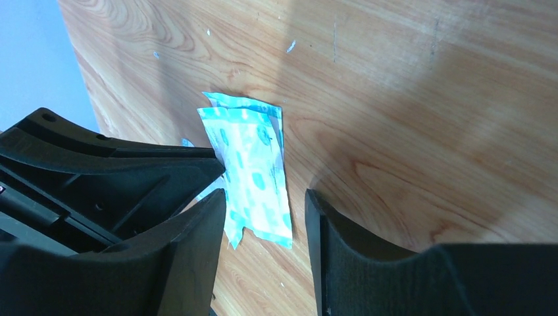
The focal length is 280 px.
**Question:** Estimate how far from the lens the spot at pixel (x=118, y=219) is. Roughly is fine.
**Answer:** 181 mm

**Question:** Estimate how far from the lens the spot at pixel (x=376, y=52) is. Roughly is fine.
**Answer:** 97 mm

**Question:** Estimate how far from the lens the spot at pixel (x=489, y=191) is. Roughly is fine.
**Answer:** 87 mm

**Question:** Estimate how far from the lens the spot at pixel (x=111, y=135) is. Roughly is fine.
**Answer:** 456 mm

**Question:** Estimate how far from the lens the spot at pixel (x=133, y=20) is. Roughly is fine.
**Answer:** 227 mm

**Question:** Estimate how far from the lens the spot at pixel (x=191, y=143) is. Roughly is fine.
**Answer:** 238 mm

